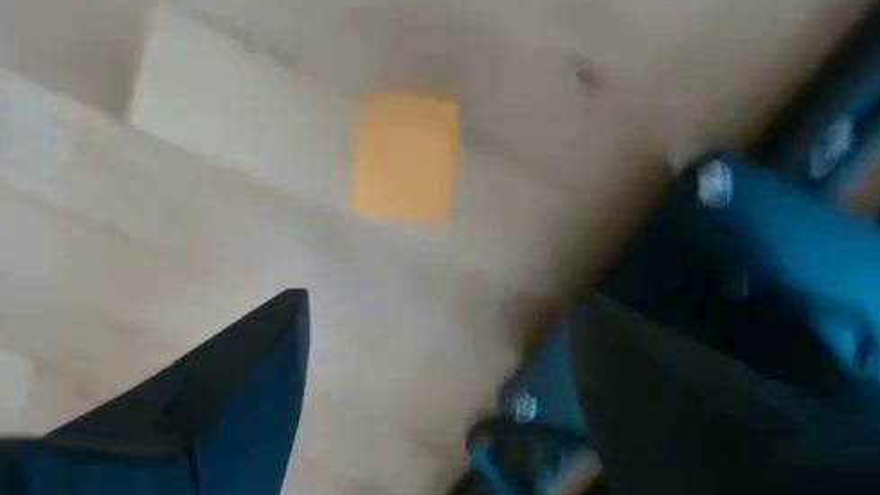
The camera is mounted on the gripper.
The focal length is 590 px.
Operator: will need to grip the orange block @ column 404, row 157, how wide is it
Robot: 3.0 cm
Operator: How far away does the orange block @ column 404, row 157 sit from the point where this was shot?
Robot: 17.3 cm
